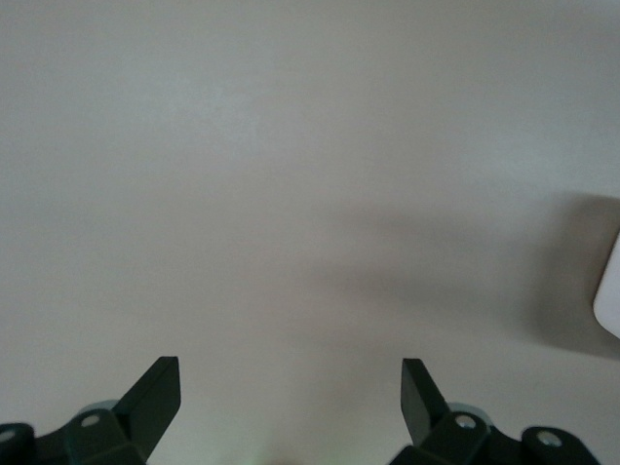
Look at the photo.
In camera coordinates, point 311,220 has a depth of 60.1cm.
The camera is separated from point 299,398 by 65.9cm.
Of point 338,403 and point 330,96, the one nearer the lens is point 330,96.
